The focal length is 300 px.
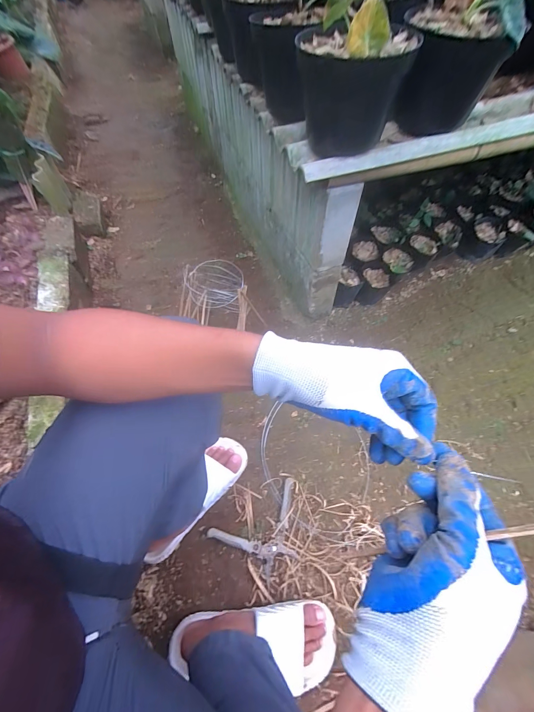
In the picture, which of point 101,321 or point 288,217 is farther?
point 288,217

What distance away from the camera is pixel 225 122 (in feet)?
3.09

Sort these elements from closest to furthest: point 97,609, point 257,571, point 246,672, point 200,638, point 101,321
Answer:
point 101,321
point 97,609
point 246,672
point 200,638
point 257,571

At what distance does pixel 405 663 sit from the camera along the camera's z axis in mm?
164

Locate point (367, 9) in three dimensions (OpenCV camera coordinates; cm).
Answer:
(12.0, -41.5, 35.8)

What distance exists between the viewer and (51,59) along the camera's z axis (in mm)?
1616

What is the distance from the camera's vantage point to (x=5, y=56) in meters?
1.46

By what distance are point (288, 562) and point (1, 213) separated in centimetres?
138.5

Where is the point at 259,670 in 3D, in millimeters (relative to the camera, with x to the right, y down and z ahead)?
(-10, 426, 405)

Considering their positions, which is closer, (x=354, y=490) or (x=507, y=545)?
(x=507, y=545)

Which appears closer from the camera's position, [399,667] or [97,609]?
[399,667]

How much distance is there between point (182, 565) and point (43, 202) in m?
1.21

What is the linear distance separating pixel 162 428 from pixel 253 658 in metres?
0.36

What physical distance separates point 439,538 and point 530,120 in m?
0.70

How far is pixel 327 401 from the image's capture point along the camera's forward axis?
0.750 ft

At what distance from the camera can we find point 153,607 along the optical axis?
1.889 ft

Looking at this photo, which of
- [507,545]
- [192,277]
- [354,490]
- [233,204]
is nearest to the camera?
[507,545]

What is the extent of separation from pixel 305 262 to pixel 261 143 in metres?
0.28

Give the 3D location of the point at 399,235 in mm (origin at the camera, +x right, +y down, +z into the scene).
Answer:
(382, -348, 863)

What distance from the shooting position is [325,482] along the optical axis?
0.68 metres

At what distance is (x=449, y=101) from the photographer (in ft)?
1.54

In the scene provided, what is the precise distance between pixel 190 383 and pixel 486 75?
24.04 inches

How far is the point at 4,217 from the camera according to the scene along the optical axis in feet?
3.34
